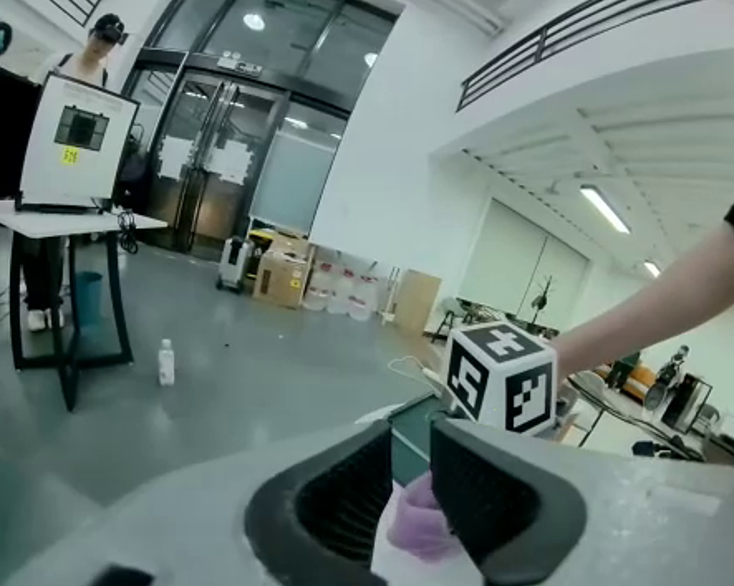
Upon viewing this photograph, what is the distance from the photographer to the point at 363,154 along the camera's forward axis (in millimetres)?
3061

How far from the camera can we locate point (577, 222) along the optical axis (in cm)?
354.5

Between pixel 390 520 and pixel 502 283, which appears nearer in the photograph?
pixel 390 520

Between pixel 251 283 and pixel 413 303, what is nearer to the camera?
pixel 251 283

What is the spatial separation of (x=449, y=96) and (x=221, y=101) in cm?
317.3

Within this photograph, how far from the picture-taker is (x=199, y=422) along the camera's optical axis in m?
0.993

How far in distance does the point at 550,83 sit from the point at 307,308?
10.011 ft

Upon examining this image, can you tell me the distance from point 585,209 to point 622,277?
2345 mm

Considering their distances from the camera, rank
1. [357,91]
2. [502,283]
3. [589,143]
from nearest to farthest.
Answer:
[589,143] → [357,91] → [502,283]

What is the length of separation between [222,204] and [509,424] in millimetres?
3893

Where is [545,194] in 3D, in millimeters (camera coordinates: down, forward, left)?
(-1636, 3241, -2804)

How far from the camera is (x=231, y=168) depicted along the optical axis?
10.136 feet

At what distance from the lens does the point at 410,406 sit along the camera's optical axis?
380 mm

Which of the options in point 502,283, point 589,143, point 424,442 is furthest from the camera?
point 502,283

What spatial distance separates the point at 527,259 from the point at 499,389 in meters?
4.740

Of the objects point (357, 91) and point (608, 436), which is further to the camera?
point (357, 91)

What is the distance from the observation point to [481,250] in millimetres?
3748

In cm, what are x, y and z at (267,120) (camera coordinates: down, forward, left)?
(-231.9, 301.1, 141.8)

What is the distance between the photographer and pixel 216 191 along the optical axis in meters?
3.127

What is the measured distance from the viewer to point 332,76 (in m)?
2.919

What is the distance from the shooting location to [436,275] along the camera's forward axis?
3.623 m

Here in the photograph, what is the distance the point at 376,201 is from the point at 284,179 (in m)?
1.295

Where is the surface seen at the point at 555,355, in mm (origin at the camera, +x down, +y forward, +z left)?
(47, 151, -140)
